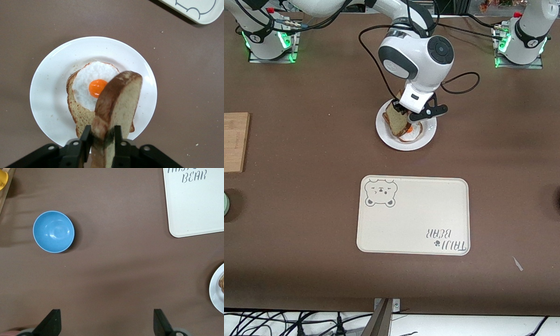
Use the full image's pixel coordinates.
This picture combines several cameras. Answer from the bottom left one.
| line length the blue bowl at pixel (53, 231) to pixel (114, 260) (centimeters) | 23.9 |
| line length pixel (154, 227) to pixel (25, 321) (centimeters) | 60.5 |
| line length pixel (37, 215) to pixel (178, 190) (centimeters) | 49.0 |
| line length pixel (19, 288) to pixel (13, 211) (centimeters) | 28.5 |
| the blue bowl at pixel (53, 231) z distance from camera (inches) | 22.1 |
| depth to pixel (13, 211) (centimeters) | 56.3 |
